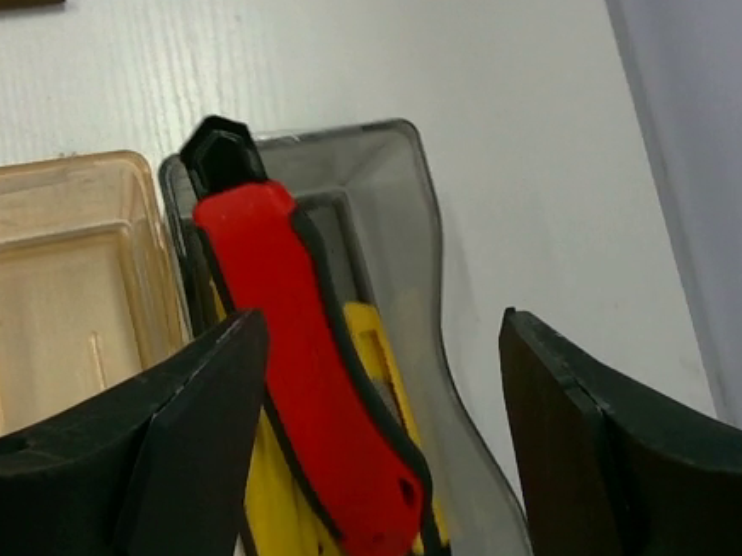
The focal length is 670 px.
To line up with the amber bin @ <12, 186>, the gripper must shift left.
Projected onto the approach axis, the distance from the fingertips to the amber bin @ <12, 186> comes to 36 millimeters.
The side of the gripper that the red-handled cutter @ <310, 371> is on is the left.
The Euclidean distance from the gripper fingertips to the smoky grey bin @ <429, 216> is 71 millimeters.
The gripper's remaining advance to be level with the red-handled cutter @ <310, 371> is 16 millimeters.
